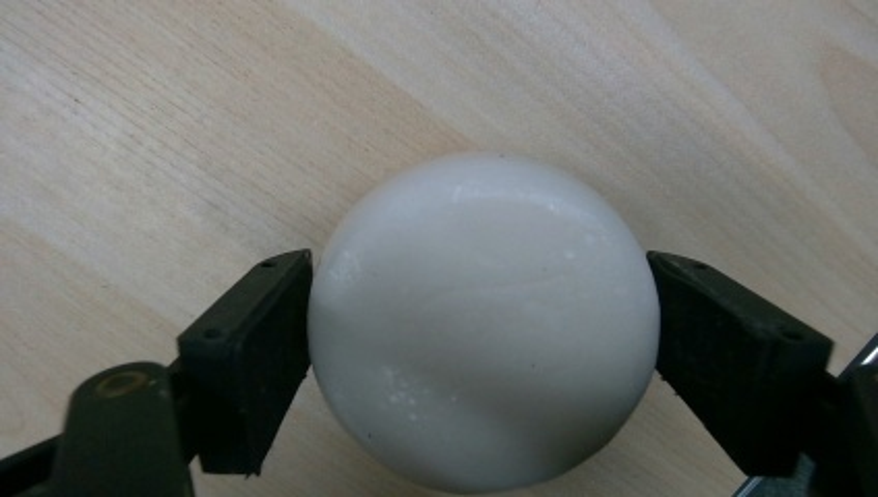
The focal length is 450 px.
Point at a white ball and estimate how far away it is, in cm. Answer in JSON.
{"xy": [483, 313], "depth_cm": 7.3}
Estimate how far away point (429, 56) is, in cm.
10.7
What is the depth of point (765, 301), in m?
0.072
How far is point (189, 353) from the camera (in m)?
0.064
